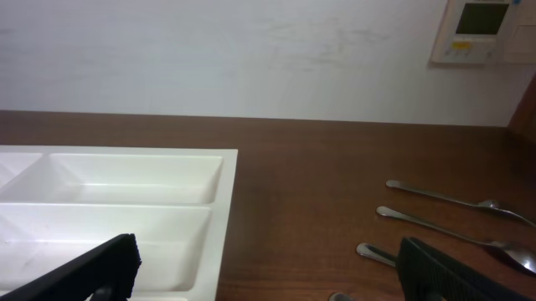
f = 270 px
If the two vertical halves of the frame changed places, would the slim metal handle at (383, 211) be found to the left of the centre line?
Answer: Yes.
If you tore the picture into two strips with a vertical tear separating the utensil at (490, 205) from the slim metal handle at (383, 211), which strip would the utensil at (490, 205) be on, the right or left strip?
Answer: Right.
Someone sharing the camera's viewpoint is told to glance toward the spoon at (516, 252). With 12 o'clock straight ahead, should they glance nearer 3 o'clock or 9 o'clock?
Answer: 3 o'clock.
Pushing the spoon at (516, 252) from its left side in the image, would it travel toward the middle or the edge of the photo?
Answer: The edge.
